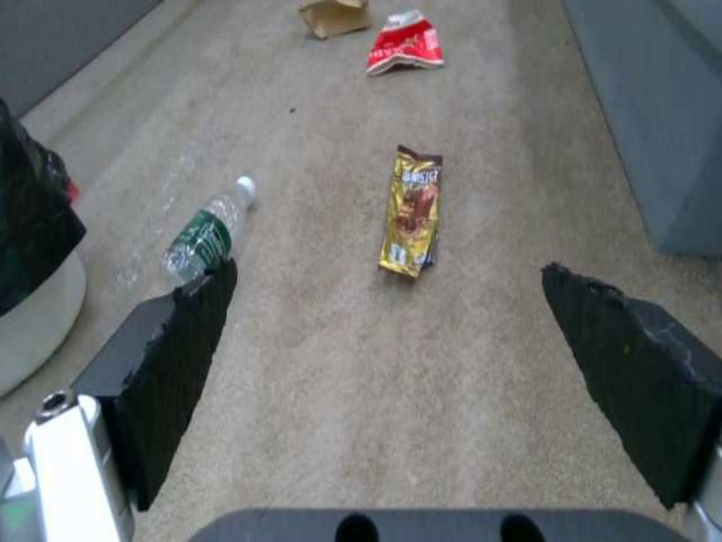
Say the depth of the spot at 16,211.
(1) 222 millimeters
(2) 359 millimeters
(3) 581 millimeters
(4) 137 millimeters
(2) 359 millimeters
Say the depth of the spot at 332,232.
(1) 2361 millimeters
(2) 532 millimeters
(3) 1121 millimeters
(2) 532 millimeters
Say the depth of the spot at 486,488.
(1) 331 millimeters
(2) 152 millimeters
(1) 331 millimeters
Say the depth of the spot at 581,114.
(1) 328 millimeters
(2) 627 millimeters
(2) 627 millimeters
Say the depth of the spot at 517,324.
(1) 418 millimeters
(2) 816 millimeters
(1) 418 millimeters
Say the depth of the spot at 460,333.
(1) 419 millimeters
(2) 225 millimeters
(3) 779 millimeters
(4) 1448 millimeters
(1) 419 millimeters
